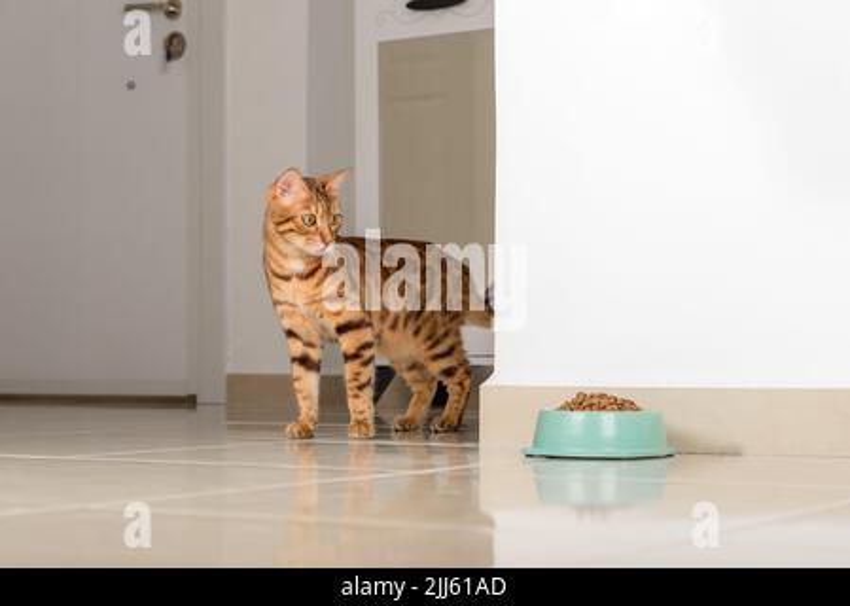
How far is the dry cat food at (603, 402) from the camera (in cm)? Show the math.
Edge pixels: (557, 407), (640, 407)
Real size ≈ 12.7 cm
Apparent size = 640 - 557 = 83 px
Focal length ≈ 1370 px
Depth = focal length · real size / apparent size = 1370 · 12.7 / 83 = 209.6 cm
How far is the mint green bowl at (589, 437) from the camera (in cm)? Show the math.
Edge pixels: (525, 449), (672, 451)
Real size ≈ 22.1 cm
Apparent size = √((672 - 525)² + (451 - 449)²) = 147 px
Depth = focal length · real size / apparent size = 1370 · 22.1 / 147 = 206.0 cm
